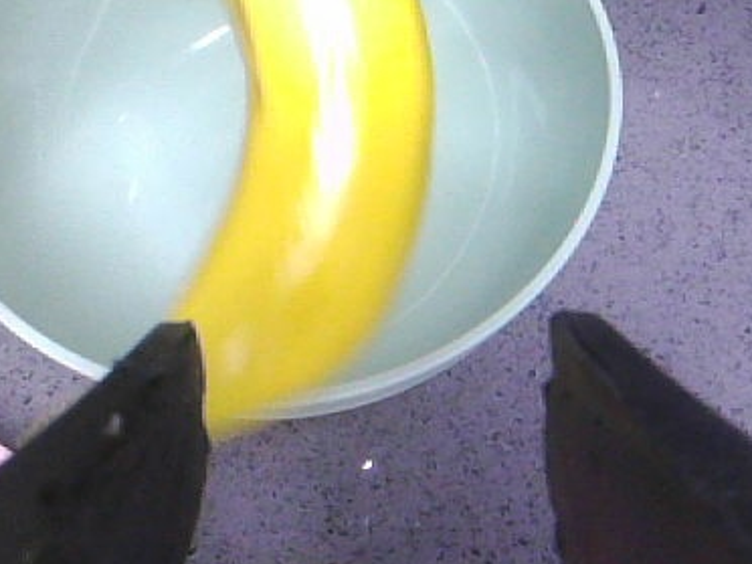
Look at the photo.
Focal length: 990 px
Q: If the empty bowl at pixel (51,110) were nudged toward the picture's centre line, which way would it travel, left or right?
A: Right.
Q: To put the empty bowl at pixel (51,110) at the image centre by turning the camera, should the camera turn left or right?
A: Left.
